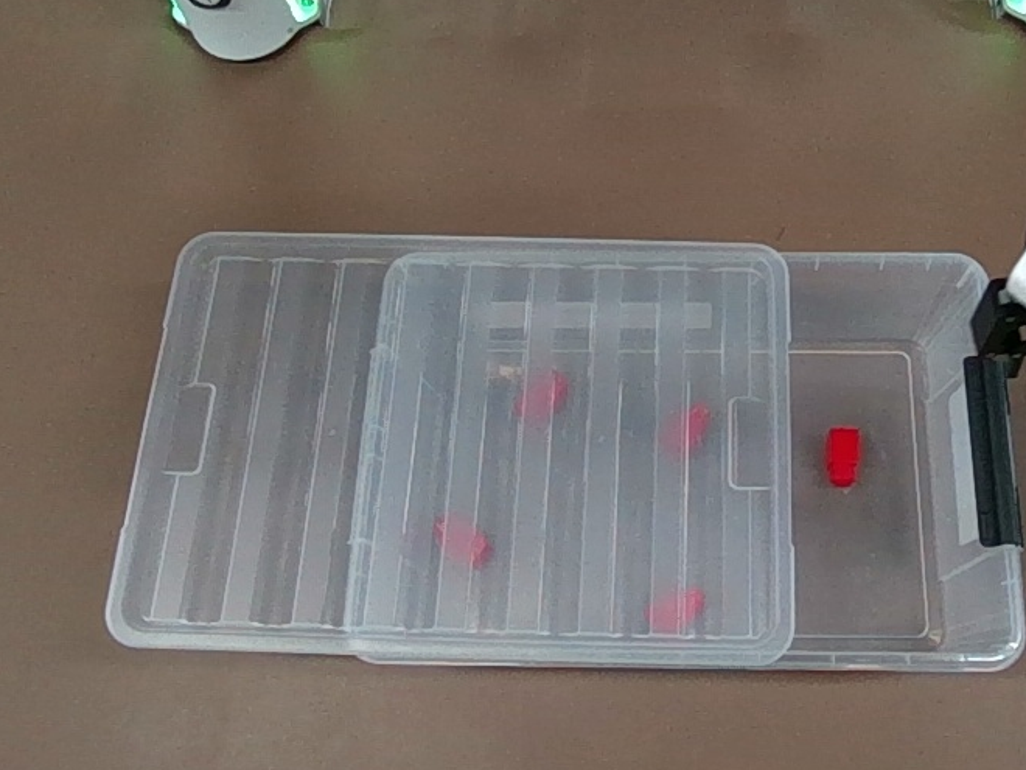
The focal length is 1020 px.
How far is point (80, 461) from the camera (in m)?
1.12
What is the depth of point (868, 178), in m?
1.23
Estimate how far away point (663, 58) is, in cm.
128.3
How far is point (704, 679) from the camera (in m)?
1.03
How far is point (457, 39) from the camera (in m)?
1.31
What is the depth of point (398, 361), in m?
0.95
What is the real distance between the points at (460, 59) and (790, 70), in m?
0.42
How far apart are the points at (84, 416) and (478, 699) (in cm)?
54.5
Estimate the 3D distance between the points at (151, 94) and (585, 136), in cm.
55.1
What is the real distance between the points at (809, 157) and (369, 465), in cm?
64.4
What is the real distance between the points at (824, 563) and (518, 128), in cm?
63.5
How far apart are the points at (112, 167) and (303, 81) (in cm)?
25.1
